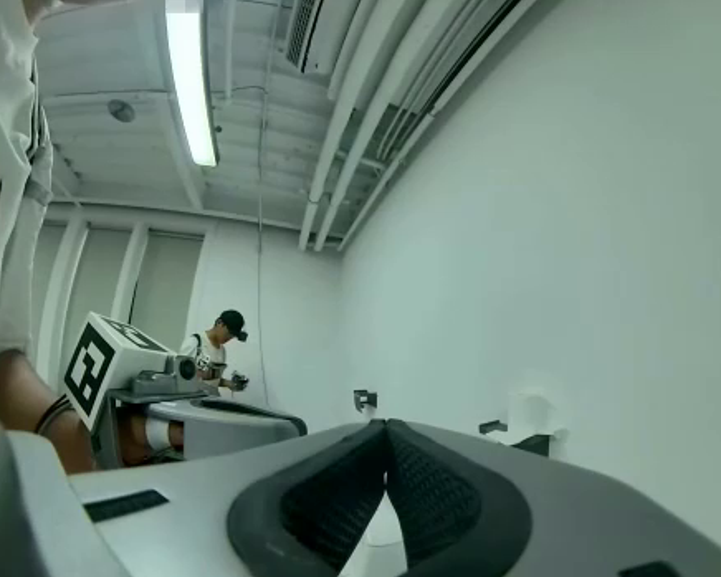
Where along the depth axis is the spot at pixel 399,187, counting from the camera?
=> approximately 1.64 metres
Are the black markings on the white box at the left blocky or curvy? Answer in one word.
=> Blocky
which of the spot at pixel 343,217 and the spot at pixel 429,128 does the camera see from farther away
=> the spot at pixel 343,217
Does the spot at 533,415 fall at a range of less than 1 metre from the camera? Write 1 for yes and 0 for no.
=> 1
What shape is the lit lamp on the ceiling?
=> A long, narrow strip
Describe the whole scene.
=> A grey gripper with dark jaws fills the bottom of the view in a room with plain pale walls and pipes along the ceiling. Someone's arm and a second device carrying a marker box are close by on the left. Farther back, a person in a dark cap is looking down at something in their hands.
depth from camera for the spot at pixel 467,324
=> approximately 0.86 metres
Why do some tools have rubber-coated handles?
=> The rubber gives a better grip and makes the tool more comfortable to hold.
